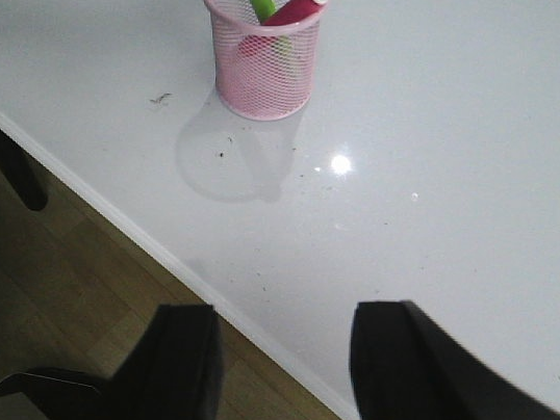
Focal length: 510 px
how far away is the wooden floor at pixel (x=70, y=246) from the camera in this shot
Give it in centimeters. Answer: 116.5
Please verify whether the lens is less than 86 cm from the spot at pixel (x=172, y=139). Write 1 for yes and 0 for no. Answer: 1
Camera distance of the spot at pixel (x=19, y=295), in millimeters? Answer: 1107
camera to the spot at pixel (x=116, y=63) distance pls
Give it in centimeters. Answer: 43.5
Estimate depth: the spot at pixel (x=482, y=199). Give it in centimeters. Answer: 39.2
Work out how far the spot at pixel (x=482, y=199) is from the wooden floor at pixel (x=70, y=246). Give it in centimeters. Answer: 100.1
